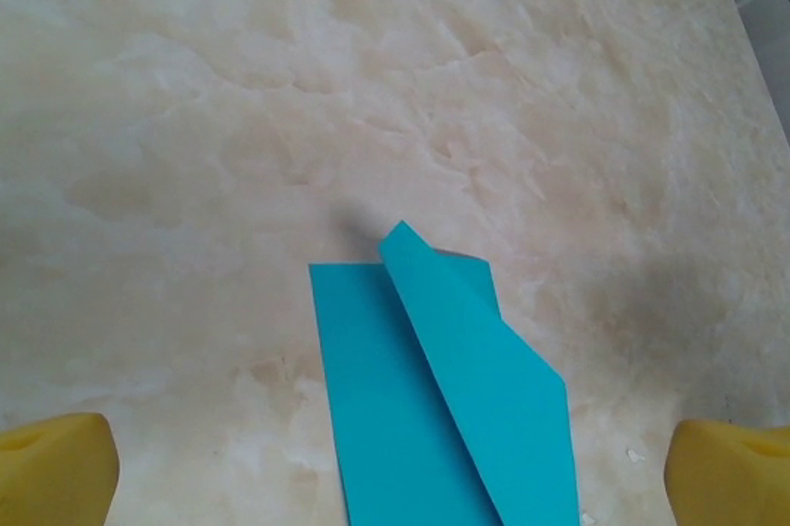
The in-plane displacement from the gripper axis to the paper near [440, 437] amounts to 20 mm to the right and 101 mm down.
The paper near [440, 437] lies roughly 145 mm from the fingertips.
